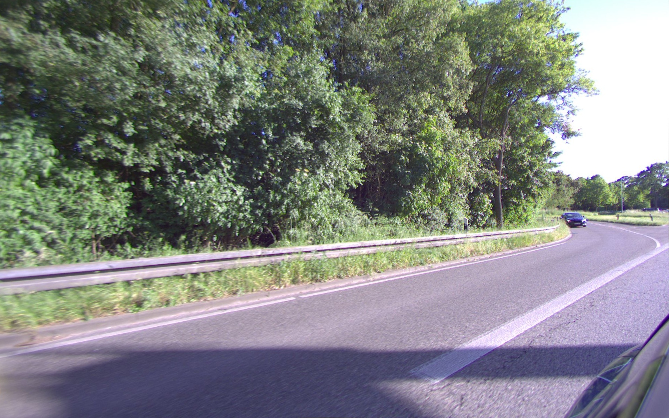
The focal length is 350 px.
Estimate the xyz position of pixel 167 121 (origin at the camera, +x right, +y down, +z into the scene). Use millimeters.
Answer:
(-3710, -1842, 7872)

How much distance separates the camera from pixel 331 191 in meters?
10.8

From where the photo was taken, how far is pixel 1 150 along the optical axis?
595 centimetres

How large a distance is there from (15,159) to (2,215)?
0.98m

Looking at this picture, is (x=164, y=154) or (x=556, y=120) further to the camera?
(x=556, y=120)

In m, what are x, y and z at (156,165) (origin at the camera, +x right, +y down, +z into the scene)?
(-4.36, -0.97, 8.71)

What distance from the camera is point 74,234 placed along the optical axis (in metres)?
7.07

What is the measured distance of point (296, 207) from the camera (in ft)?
34.2

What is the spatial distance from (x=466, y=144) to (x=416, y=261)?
331 inches

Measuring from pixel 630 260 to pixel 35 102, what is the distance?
15474 mm

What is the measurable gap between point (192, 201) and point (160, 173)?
4.27 ft

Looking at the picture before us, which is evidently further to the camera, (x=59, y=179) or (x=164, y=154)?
(x=164, y=154)

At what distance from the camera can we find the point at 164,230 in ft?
28.8

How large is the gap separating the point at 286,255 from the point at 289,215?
357 cm

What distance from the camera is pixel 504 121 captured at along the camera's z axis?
1906 centimetres

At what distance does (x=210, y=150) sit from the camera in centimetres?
950

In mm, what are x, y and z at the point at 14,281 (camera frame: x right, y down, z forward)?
(-3823, 893, 4186)

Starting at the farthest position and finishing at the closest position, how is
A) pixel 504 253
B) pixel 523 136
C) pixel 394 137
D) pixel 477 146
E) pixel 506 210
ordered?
pixel 506 210 > pixel 523 136 > pixel 477 146 > pixel 394 137 > pixel 504 253

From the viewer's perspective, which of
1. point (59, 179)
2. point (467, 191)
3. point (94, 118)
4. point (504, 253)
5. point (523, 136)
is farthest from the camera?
point (523, 136)

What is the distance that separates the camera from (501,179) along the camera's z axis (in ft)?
63.9

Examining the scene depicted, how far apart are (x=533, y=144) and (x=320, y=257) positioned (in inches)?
824

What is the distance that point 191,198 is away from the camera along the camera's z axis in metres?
8.65

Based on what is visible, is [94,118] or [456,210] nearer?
[94,118]
